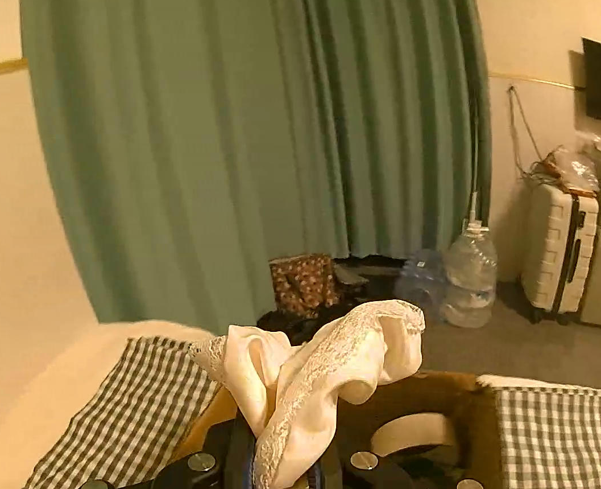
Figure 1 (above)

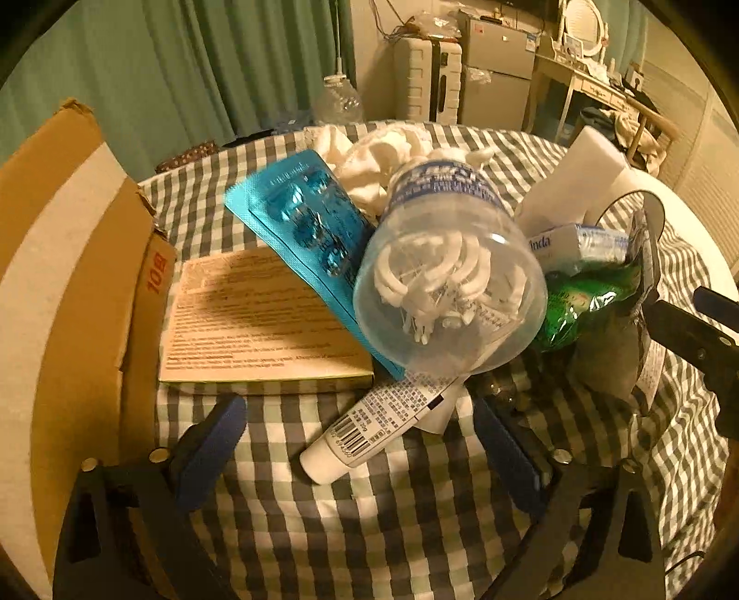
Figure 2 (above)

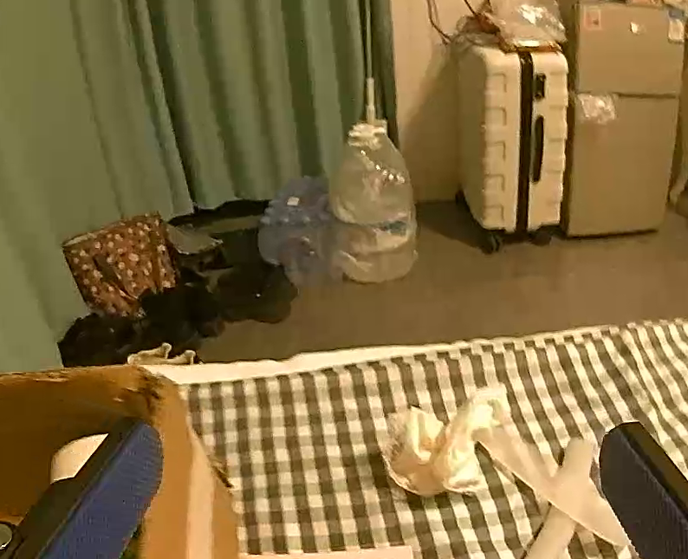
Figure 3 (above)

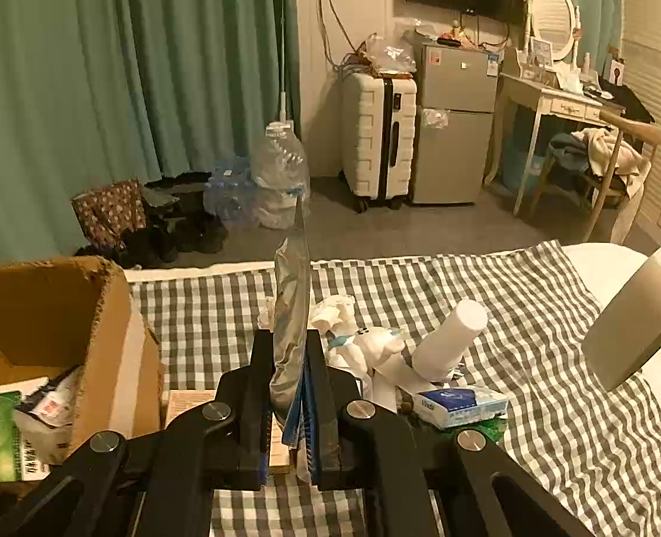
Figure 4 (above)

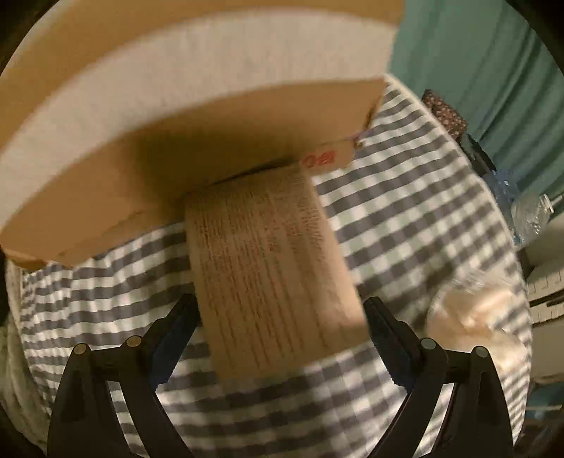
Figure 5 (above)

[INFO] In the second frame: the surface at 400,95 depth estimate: 47.1 inches
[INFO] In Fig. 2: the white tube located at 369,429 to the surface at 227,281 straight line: 3.8 inches
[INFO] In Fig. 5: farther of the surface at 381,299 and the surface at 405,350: the surface at 381,299
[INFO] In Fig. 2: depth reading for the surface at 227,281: 5.2 inches
